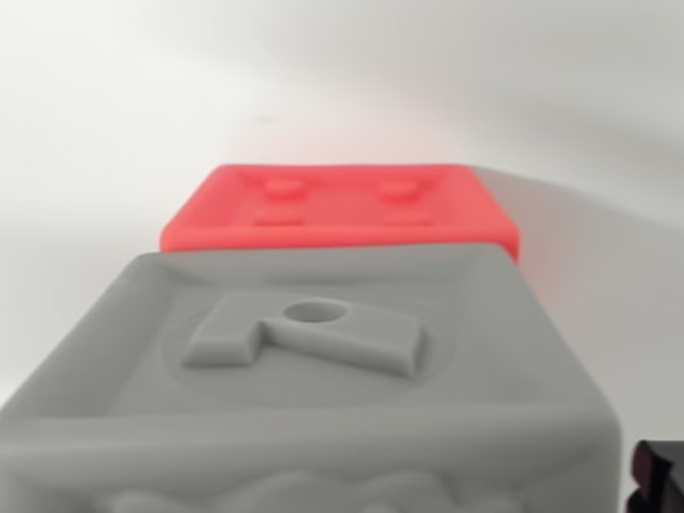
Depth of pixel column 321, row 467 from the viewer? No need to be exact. 7 centimeters
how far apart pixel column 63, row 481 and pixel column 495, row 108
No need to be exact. 12 centimeters
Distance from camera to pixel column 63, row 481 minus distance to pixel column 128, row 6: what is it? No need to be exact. -9 centimeters
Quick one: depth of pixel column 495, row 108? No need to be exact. 16 centimeters
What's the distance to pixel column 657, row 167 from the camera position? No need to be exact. 16 centimeters
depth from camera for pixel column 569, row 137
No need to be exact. 16 centimeters
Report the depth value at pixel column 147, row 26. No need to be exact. 15 centimeters
